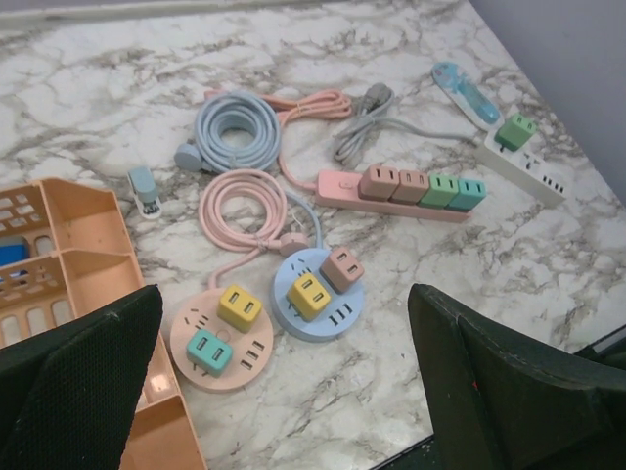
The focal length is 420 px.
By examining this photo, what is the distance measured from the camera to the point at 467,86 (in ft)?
2.51

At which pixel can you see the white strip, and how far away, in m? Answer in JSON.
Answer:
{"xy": [528, 174], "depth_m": 0.667}

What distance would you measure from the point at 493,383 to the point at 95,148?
1.862 ft

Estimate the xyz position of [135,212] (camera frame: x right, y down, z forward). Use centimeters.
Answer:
(-21.6, -2.7, 51.1)

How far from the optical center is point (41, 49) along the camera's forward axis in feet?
1.92

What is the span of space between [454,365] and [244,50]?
2.205 ft

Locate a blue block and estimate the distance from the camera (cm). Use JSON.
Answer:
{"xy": [2, 255], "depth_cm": 42.4}

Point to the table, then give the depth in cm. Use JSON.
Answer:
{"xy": [494, 264], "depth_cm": 60.9}

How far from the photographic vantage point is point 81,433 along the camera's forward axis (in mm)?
92

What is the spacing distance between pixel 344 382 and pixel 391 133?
390 mm

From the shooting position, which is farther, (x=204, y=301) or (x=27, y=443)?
(x=204, y=301)

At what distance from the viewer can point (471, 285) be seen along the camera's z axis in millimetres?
585

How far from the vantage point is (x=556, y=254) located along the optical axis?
0.65 m

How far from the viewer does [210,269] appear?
503 mm

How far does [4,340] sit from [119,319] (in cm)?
40.6

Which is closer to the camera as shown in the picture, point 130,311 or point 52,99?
point 130,311

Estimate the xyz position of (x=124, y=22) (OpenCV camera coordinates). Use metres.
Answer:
(-0.288, -0.326, 0.643)

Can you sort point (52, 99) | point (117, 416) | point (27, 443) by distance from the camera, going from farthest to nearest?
1. point (52, 99)
2. point (117, 416)
3. point (27, 443)

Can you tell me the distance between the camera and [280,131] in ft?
1.87

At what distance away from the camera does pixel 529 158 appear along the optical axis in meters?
0.68
